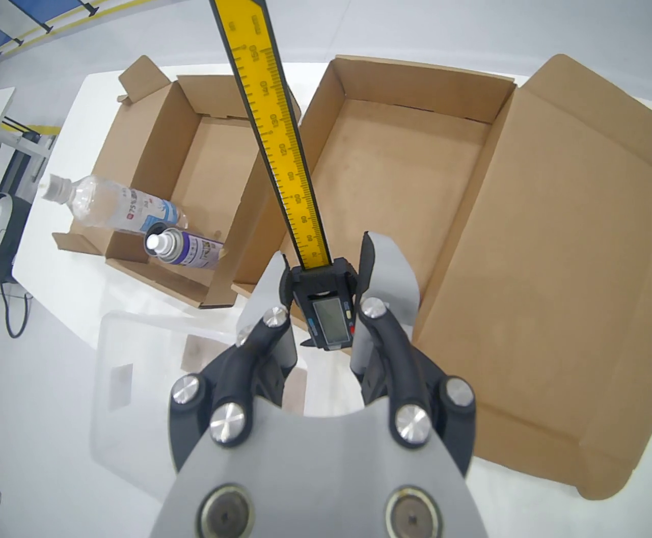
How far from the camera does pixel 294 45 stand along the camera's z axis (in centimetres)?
145.2

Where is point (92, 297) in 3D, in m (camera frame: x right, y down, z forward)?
(-0.456, 0.077, 0.456)

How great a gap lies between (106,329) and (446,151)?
1.708 ft

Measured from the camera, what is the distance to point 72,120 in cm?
59.4

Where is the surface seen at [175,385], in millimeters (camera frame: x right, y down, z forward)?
(-43, 37, 68)

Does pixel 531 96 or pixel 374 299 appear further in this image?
pixel 531 96

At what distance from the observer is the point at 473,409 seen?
2.49 inches

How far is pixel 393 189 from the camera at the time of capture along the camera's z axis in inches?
12.40

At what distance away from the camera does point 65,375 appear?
0.453 m

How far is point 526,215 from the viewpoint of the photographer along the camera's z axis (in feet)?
0.726

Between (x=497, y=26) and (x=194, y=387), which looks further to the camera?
(x=497, y=26)

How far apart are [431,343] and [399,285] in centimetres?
15.7

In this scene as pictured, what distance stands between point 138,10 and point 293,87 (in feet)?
11.142

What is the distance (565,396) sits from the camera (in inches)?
8.46

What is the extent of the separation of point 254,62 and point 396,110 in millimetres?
311

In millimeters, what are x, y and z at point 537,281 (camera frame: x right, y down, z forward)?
(198, 22, 218)

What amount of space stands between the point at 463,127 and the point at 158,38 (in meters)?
2.868

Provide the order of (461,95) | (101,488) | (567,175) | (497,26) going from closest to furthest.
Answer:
(567,175)
(461,95)
(101,488)
(497,26)

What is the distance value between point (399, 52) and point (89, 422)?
1829 millimetres

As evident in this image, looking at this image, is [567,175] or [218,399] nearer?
[218,399]

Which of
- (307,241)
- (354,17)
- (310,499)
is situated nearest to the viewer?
(310,499)

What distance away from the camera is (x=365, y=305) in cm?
8.6

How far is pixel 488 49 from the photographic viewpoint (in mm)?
1104
